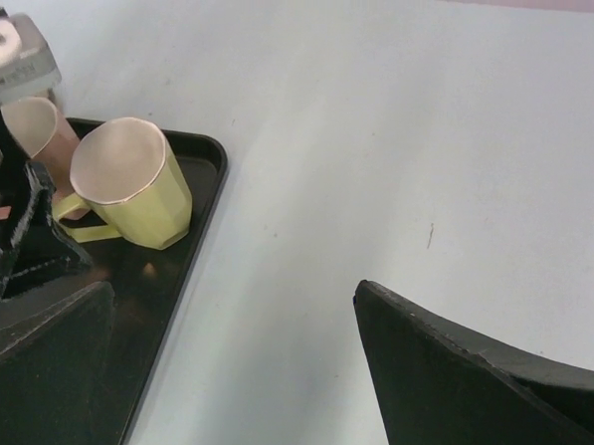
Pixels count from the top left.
(1) By how much, and which way, is the tray at pixel 145,273 off to the side of the gripper (metres)? Digits only. Count right as positive.
Solution: -0.09
(2) How should I move, left or right, to get my gripper in line with the mug at pixel 127,179?
Solution: left
(3) How far must the end effector move forward until its tips are level with the tray at pixel 145,273 (metres)? Digits only.
Solution: 0.16
